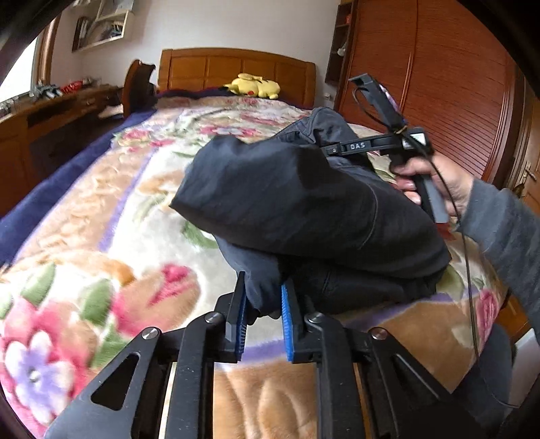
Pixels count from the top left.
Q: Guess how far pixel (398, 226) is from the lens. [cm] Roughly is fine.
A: 12 cm
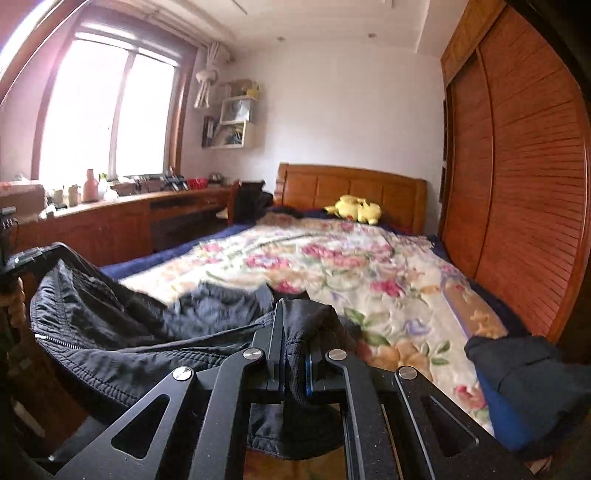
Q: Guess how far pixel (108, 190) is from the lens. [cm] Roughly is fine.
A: 133 cm
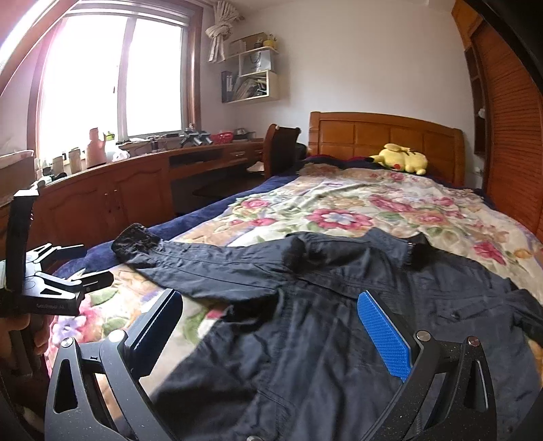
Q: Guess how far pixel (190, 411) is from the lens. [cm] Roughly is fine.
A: 12 cm
